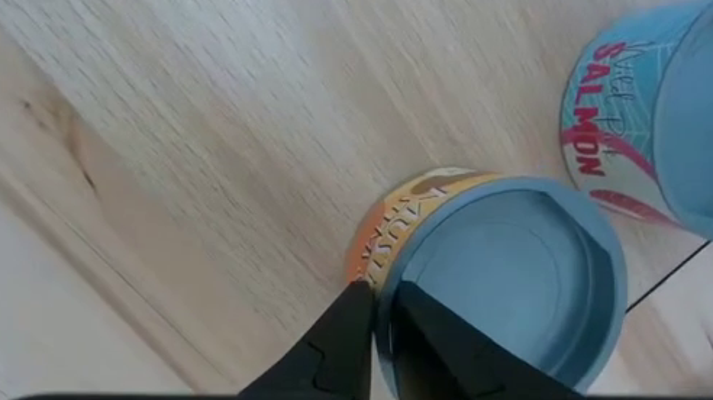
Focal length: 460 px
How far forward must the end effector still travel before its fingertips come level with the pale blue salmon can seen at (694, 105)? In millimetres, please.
38 mm
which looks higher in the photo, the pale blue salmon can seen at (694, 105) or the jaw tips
the pale blue salmon can seen at (694, 105)
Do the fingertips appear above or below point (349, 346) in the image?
above
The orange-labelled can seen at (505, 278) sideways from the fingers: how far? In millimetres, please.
right 32 mm
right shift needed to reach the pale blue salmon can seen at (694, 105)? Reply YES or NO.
YES
